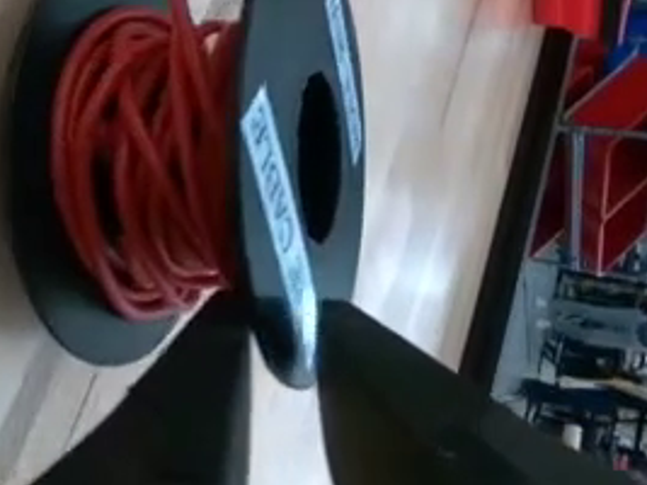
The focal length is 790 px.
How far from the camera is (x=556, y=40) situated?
56.0 cm

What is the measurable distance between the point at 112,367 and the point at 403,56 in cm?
15.9

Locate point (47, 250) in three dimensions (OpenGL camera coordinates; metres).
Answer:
(-0.039, -0.001, -0.107)

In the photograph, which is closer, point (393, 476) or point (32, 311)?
point (393, 476)

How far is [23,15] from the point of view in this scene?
9.9 cm

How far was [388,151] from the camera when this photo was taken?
0.852ft

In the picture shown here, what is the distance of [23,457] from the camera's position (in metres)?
0.12

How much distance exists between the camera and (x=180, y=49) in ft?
0.33

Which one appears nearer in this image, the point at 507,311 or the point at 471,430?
the point at 471,430

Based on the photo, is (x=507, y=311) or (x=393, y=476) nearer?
(x=393, y=476)

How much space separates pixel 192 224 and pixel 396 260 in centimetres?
19.7

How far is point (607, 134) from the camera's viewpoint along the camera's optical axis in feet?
9.83

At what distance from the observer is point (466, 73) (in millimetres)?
341

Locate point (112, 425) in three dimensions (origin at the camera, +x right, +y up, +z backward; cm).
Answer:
(-1.8, -1.6, -6.7)

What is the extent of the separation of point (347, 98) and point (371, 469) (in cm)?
6.5

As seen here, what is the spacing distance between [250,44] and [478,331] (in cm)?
41.5

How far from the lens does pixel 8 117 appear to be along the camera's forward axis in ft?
0.33
